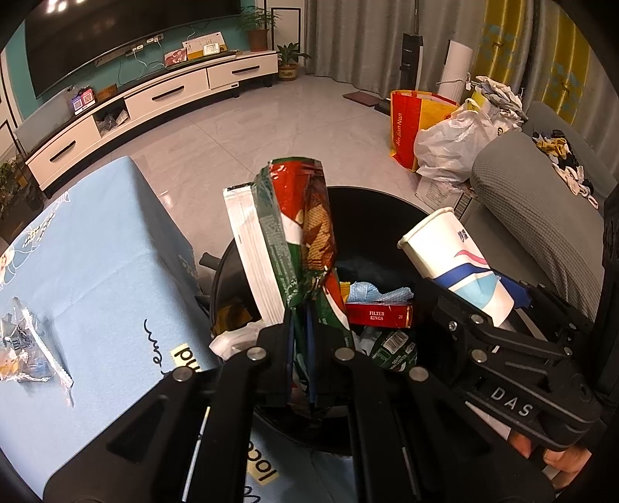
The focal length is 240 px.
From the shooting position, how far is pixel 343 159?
39.37 inches

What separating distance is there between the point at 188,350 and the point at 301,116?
4.755ft

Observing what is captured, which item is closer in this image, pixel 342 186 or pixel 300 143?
pixel 342 186

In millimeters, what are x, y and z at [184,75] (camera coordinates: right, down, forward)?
(-776, -1173, 1145)

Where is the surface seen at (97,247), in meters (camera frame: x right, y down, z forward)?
(-0.219, -0.002, 0.189)

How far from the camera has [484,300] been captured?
0.107 m

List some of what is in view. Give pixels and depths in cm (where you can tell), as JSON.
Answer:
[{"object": "flat white packet", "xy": [252, 259], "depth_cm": 11.9}, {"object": "black trash bin", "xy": [391, 201], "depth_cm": 21.9}, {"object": "green-and-red hazelnut wafer wrapper", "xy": [306, 240], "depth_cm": 11.8}, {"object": "table", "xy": [105, 248], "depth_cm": 18.9}, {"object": "clear crinkled wrapper", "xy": [27, 348]}, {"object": "red cigarette box", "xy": [379, 315], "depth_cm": 23.0}]

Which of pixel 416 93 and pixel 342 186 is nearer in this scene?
pixel 342 186

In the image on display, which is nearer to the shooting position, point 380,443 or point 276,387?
point 380,443

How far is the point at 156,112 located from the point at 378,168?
1.461 m

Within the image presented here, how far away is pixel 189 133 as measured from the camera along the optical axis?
3.912 ft

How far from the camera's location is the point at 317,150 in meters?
1.043

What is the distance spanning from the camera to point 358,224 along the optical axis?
246 millimetres

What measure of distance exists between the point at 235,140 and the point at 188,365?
3.910ft

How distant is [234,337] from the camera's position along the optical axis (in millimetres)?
119

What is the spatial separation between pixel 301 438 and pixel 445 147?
2.738ft

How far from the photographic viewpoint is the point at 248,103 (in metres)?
1.442

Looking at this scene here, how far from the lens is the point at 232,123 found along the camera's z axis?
48.99 inches
